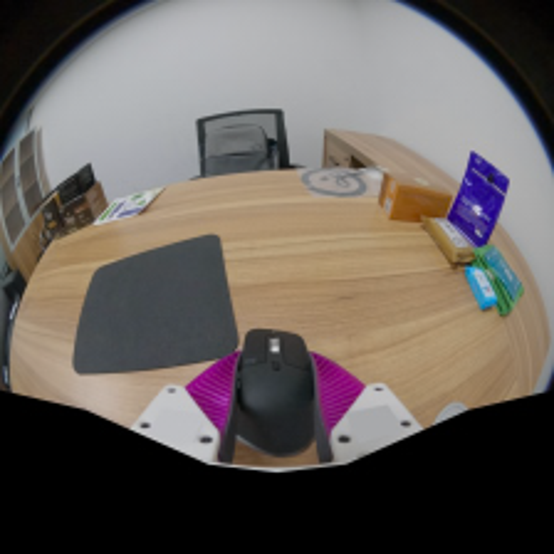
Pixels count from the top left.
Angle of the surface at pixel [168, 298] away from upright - 90°
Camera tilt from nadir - 42°
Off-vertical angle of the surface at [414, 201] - 4°
